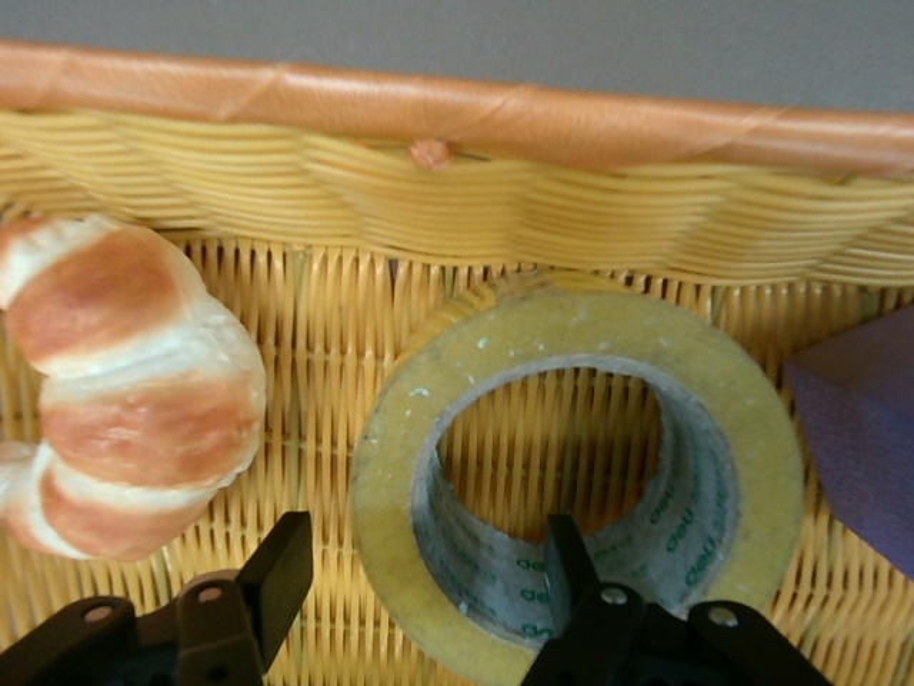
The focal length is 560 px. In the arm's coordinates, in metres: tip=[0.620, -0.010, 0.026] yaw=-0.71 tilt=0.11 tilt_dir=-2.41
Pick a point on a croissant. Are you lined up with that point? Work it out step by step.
Croissant: pixel (127, 386)
Where the gripper would land: (426, 558)
Error right in the picture ≈ -0.067 m
Error up in the picture ≈ 0.061 m
Picture right, in the arm's axes = (cos(yaw), sin(yaw)) = (cos(-0.71), sin(-0.71)) = (0.758, -0.652)
Picture up, in the arm's axes = (-sin(yaw), cos(yaw)) = (0.652, 0.758)
Move = error right · picture right + error up · picture up = -0.067 · (0.758, -0.652) + 0.061 · (0.652, 0.758) = (-0.011, 0.090) m
Target = tip + move = (0.620, -0.010) + (-0.011, 0.090) = (0.609, 0.080) m
Length of the move = √((-0.011)² + 0.090²) = 0.091 m
Lined up (within 0.02 m)? 0.091 ≥ 0.02, so no
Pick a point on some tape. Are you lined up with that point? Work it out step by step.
Tape: pixel (750, 429)
Where the gripper would land: (426, 558)
Error right in the picture ≈ 0.081 m
Error up in the picture ≈ 0.047 m
Picture right, in the arm's axes = (cos(yaw), sin(yaw)) = (cos(-0.71), sin(-0.71)) = (0.758, -0.652)
Picture up, in the arm's axes = (-sin(yaw), cos(yaw)) = (0.652, 0.758)
Move = error right · picture right + error up · picture up = 0.081 · (0.758, -0.652) + 0.047 · (0.652, 0.758) = (0.092, -0.017) m
Target = tip + move = (0.620, -0.010) + (0.092, -0.017) = (0.712, -0.027) m
Length of the move = √(0.092² + (-0.017)²) = 0.094 m
Lined up (within 0.02 m)? 0.094 ≥ 0.02, so no
